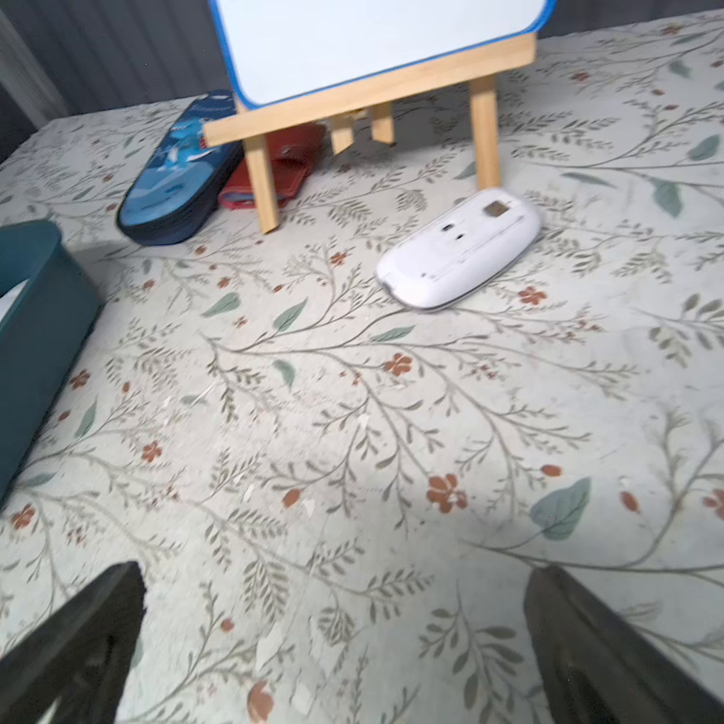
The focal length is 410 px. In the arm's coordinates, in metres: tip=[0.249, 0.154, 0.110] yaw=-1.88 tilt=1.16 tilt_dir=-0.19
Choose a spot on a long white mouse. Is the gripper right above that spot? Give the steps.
Long white mouse: pixel (466, 247)
Where the gripper would land: (400, 640)
Error right in the image: about 0.061 m
Error up in the image: about 0.186 m
Image right, in the arm's axes = (cos(yaw), sin(yaw)) = (cos(-1.88), sin(-1.88)) = (-0.304, -0.953)
Image up, in the arm's axes = (-sin(yaw), cos(yaw)) = (0.953, -0.304)
Move = error right * image right + error up * image up = 0.061 * (-0.304, -0.953) + 0.186 * (0.953, -0.304) = (0.159, -0.115) m
Target = tip + move = (0.249, 0.154) + (0.159, -0.115) = (0.408, 0.039) m
Distance to move = sqrt(0.159^2 + (-0.115)^2) = 0.196 m
Lined up (within 0.02 m)? 0.196 >= 0.02, so no
